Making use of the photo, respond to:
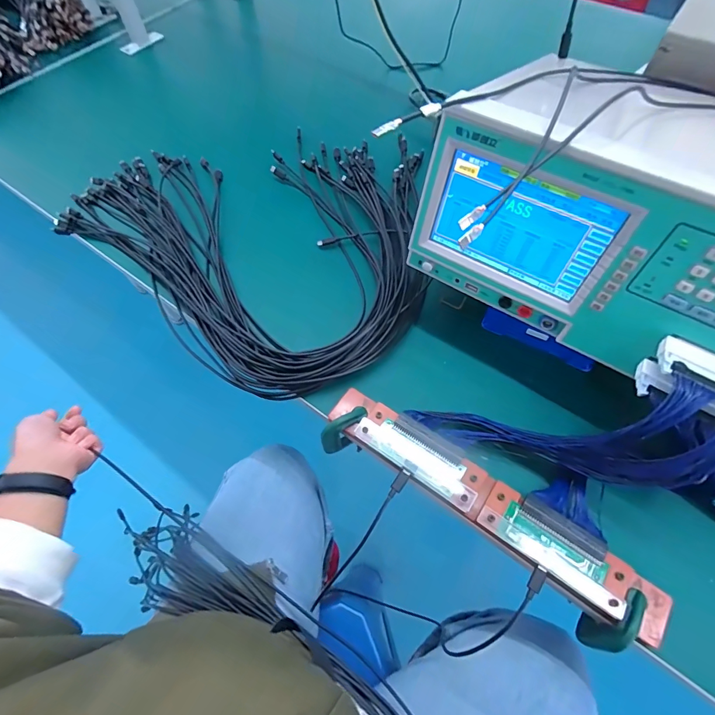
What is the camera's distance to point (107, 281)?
1419 mm

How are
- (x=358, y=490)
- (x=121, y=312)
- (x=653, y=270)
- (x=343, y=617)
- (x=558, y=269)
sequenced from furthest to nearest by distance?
(x=121, y=312), (x=358, y=490), (x=343, y=617), (x=558, y=269), (x=653, y=270)

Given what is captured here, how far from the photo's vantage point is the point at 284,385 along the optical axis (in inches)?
18.76

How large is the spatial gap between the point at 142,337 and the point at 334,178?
1.298 m

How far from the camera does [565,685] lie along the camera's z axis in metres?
0.441

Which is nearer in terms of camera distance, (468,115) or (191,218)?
(468,115)

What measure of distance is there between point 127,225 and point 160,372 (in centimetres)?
122.8

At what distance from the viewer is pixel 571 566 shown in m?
0.371

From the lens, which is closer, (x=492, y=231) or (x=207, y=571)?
(x=492, y=231)

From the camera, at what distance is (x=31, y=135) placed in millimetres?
894

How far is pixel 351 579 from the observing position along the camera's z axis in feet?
3.301

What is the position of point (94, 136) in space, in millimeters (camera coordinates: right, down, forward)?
(-669, -560, 1005)

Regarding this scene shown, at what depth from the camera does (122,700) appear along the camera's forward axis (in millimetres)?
192

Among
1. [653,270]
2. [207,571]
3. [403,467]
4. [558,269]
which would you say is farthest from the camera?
[207,571]

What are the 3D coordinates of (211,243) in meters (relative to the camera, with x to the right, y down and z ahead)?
(-0.219, -0.171, 0.595)

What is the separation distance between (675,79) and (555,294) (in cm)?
44.5

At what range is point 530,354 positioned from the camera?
0.511 m

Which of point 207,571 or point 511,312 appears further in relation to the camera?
point 207,571

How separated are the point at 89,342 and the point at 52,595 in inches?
60.85

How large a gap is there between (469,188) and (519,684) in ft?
1.728

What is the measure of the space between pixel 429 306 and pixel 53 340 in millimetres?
1743

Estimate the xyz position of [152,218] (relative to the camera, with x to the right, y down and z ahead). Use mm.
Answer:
(-318, -217, 615)

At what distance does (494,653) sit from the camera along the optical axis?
451mm
